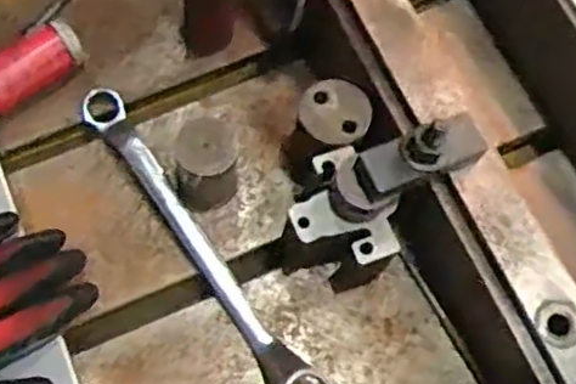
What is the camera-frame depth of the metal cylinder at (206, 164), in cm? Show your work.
Edges: (206, 116), (206, 211)
Real size parallel to the image plane ≈ 6.9 cm
Size in pixels = 211 − 116 = 95 px
Focal length ≈ 750 px
Depth = focal length × real size / size in pixels = 750 × 6.9 / 95 = 54.5 cm
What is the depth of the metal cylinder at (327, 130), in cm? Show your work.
Edges: (284, 163), (369, 99)
Real size parallel to the image plane ≈ 7.7 cm
Size in pixels = √((369 − 284)² + (163 − 99)²) = 106 px
Depth = focal length × real size / size in pixels = 750 × 7.7 / 106 = 54.5 cm
